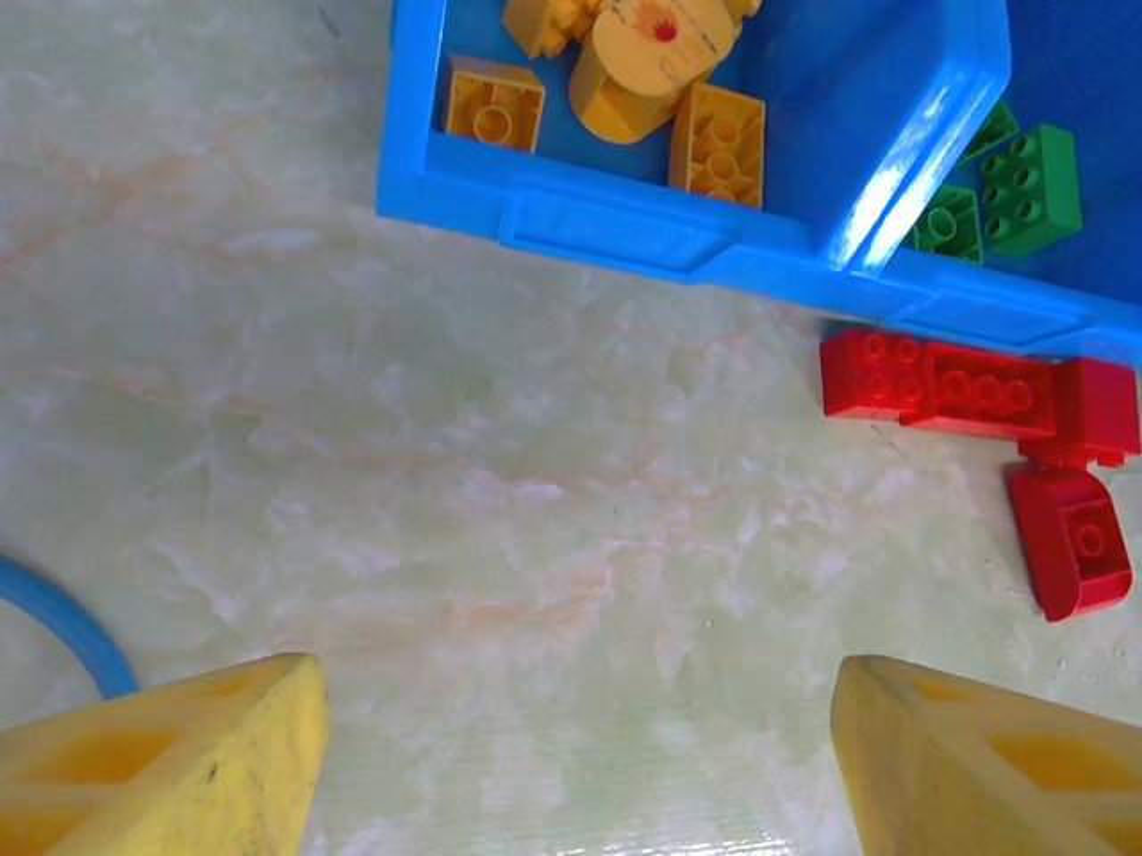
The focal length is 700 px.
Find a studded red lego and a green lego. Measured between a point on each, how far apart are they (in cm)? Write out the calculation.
Studded red lego: at (1080, 569), depth ≈ 28.9 cm
Green lego: at (1032, 209), depth ≈ 30.3 cm
Offset in the image plane ≈ 15.5 cm
Depth offset = 30.3 − 28.9 = 1.4 cm
Total distance = √(offset in the image plane² + depth offset²) = √(15.5² + 1.4²) = 15.6 cm
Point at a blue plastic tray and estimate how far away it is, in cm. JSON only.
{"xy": [878, 88], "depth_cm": 21.5}
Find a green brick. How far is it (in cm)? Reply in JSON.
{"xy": [1001, 125], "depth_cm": 31.8}
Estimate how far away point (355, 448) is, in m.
0.231
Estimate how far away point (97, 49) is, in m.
0.231
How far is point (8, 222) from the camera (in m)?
0.213
